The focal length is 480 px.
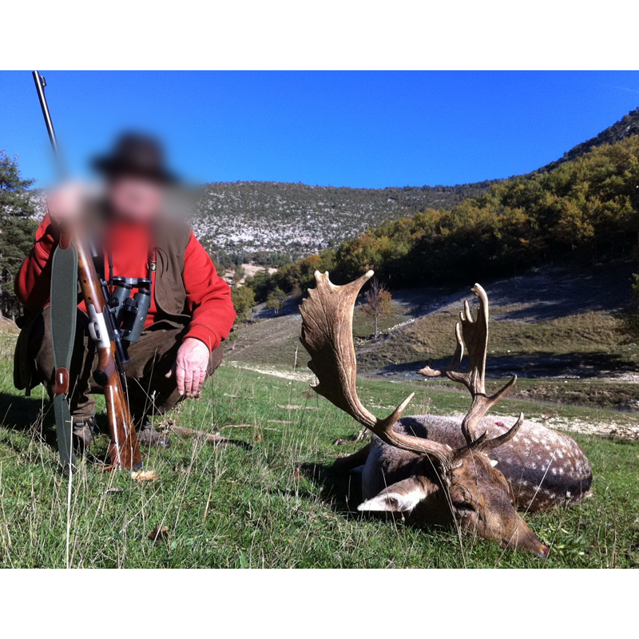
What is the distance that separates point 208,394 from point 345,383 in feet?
19.2

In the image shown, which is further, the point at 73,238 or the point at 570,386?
the point at 570,386

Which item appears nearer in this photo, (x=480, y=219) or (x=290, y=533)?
(x=290, y=533)

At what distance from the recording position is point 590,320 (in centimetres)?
4919

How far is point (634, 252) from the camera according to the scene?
49.9m

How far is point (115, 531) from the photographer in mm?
2533

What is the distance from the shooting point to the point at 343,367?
137 inches

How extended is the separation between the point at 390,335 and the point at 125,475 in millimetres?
54713

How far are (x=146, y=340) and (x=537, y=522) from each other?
141 inches

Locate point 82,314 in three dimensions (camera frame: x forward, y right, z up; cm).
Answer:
(396, -195, 4)

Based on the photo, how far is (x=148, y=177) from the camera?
3660 mm

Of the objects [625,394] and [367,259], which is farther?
[367,259]

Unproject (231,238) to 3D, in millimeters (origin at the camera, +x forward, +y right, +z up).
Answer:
(75500, -13828, 12702)

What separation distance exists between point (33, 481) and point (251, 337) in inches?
2307

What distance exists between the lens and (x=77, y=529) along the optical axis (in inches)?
94.0

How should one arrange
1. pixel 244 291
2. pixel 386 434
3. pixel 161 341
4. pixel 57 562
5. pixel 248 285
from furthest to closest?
pixel 248 285
pixel 244 291
pixel 161 341
pixel 386 434
pixel 57 562

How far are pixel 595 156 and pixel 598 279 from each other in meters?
28.4

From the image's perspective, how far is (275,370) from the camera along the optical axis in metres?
35.2

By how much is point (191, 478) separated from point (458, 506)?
1877 mm

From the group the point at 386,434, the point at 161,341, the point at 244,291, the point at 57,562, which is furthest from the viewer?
the point at 244,291

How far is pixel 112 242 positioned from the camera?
405cm

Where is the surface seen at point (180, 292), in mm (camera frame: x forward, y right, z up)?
(4363, -1255, 242)

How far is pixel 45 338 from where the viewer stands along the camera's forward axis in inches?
153
